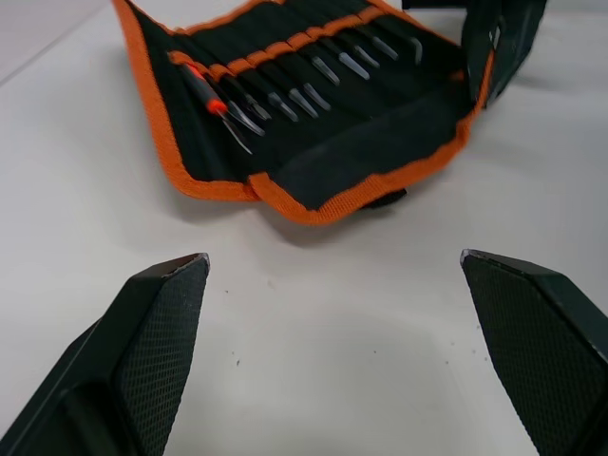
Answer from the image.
> For this image, is the camera closer to the point at (420, 104) or not, when compared with the point at (127, 328)? (Y/N)
N
> For this image, is the camera closer to the point at (308, 91) or not, when compared with the point at (403, 185)? (Y/N)
N
> Tell me how far into the scene the point at (257, 192) sits, measured from the camera.
approx. 178 mm
> Camera-to-point at (340, 168) range?
approx. 182 mm
> how far away is the point at (127, 328) from the point at (340, 168)
approx. 136 mm
> Tell me how far into the scene the point at (273, 230) sits, measured from the camera.
approx. 169 mm
